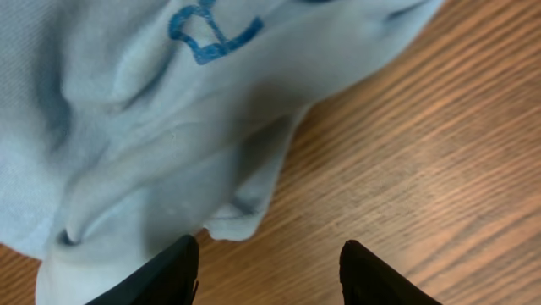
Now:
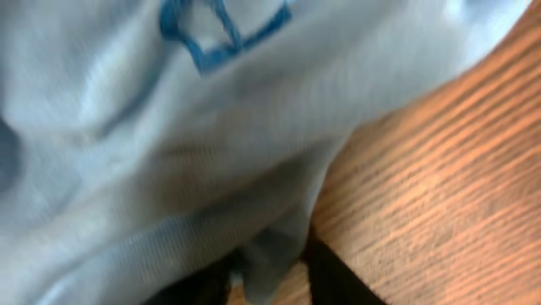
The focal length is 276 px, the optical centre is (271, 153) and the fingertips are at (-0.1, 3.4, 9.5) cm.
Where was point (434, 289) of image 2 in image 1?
[372, 228]
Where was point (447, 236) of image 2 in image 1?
[382, 189]
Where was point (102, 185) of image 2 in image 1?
[128, 144]
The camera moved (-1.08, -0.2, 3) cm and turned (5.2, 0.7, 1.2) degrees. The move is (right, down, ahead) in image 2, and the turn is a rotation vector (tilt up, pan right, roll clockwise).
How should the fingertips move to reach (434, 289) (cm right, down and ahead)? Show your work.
Same point in image 1: (372, 228)
Lens distortion: small
Corrected for the turn = (372, 228) rotated by (-5.2, -0.7, -1.2) degrees = (373, 253)
Shift in x = 373 − 434 = -61 px
Pixels from centre = 373 − 271 = 102 px
Depth = (focal length × move right − pixels from centre × move ahead) ÷ shift = (276 × (-1.08) − 102 × 3) ÷ (-61) = (-298.08 − 306) ÷ (-61) = -604.08 ÷ (-61) = 9.9 cm
Right of the camera = (x − centre x) × depth ÷ focal length = (434 − 271) × 9.9 ÷ 276 = 5.8 cm
Down from the camera = (y − centre y) × depth ÷ focal length = (289 − 153) × 9.9 ÷ 276 = 4.9 cm
From the fingertips = (right, down, depth) − fingertips = (5.8, 4.9, 9.9) − (-0.1, 3.4, 9.5) = (5.9, 1.5, 0.4) cm
Between the fingers? no
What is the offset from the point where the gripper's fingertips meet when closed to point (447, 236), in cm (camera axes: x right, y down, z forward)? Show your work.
Same point in image 1: (382, 189)
Lens distortion: small
Corrected for the turn = (382, 189) rotated by (-5.2, -0.7, -1.2) degrees = (381, 212)
Shift in x = 381 − 447 = -66 px
Pixels from centre = 381 − 271 = 110 px
Depth = (focal length × move right − pixels from centre × move ahead) ÷ shift = (276 × (-1.08) − 110 × 3) ÷ (-66) = (-298.08 − 330) ÷ (-66) = -628.08 ÷ (-66) = 9.5 cm
Right of the camera = (x − centre x) × depth ÷ focal length = (447 − 271) × 9.5 ÷ 276 = 6.1 cm
Down from the camera = (y − centre y) × depth ÷ focal length = (236 − 153) × 9.5 ÷ 276 = 2.9 cm
From the fingertips = (right, down, depth) − fingertips = (6.1, 2.9, 9.5) − (-0.1, 3.4, 9.5) = (6.2, -0.5, 0.0) cm
Between the fingers? no
